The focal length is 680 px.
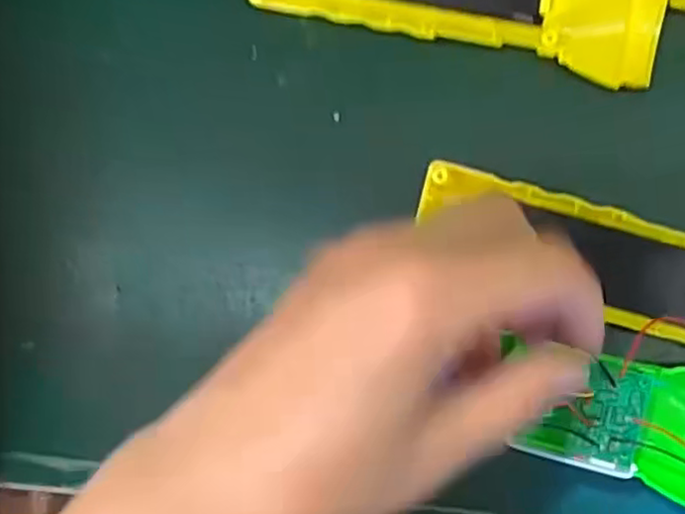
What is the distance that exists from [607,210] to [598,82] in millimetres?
53

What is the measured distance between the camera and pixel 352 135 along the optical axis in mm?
294

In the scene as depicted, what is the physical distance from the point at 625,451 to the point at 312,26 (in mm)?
208

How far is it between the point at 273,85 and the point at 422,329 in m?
0.171

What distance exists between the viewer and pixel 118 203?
318 mm

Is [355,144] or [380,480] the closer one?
[380,480]

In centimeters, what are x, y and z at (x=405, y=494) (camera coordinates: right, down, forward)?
(1.7, 6.3, 17.4)

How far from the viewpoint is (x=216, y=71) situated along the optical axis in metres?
0.312

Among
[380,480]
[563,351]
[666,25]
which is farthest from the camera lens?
[666,25]

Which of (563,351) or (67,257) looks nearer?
(563,351)

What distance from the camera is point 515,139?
0.909 ft

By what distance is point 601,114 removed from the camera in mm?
264

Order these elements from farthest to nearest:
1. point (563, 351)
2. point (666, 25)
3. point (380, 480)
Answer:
1. point (666, 25)
2. point (563, 351)
3. point (380, 480)

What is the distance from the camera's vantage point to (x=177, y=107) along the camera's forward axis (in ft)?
1.033

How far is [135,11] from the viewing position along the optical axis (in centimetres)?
32.5

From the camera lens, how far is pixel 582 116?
0.877 ft

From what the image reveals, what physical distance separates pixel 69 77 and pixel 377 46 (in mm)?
129

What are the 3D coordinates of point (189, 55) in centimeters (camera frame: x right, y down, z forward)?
(-5.8, -8.1, 31.6)

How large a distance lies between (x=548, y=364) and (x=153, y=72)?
21.3cm

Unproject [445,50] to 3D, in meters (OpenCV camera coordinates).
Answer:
(0.043, -0.080, 0.278)

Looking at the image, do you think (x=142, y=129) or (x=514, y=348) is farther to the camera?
(x=142, y=129)

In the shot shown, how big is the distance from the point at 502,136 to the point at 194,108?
129 millimetres

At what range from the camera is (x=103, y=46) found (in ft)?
1.061
